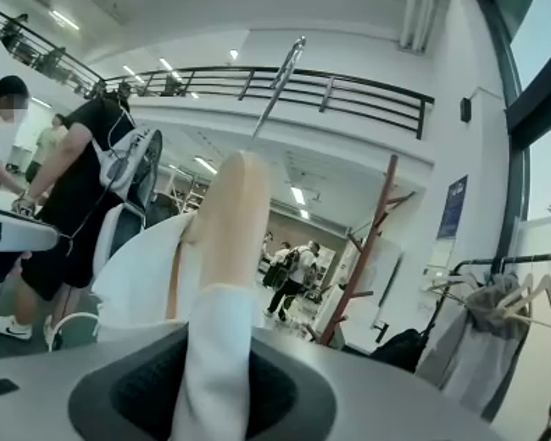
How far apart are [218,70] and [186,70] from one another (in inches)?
32.39

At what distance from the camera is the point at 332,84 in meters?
2.879

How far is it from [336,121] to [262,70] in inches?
67.47

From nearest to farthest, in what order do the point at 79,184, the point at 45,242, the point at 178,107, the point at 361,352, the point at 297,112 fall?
the point at 45,242, the point at 79,184, the point at 361,352, the point at 297,112, the point at 178,107

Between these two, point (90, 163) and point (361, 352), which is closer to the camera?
point (90, 163)

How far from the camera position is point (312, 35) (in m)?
3.252

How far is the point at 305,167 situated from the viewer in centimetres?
403.4

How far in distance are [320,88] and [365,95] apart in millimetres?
654

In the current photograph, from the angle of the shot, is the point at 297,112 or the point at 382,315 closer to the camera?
the point at 382,315

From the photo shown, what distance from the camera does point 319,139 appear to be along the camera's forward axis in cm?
264.4

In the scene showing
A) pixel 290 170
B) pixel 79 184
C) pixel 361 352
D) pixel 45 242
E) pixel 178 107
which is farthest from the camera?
pixel 290 170

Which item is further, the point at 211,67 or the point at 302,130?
the point at 211,67

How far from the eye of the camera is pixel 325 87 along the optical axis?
294.5 centimetres

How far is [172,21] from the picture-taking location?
3687mm

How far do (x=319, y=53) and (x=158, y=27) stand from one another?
4.505 meters

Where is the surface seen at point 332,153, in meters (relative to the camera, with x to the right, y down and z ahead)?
(0.714, -0.807, 2.598)

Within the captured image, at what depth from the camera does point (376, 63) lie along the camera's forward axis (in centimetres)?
289.9

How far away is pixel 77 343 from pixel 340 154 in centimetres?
319.8

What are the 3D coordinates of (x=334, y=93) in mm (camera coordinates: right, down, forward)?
(955, -1829, 2909)

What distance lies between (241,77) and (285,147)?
64.55 inches

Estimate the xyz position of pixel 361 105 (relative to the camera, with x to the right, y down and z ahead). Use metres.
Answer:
(1.274, -1.563, 2.805)

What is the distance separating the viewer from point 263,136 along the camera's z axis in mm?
2812

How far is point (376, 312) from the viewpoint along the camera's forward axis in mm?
2236
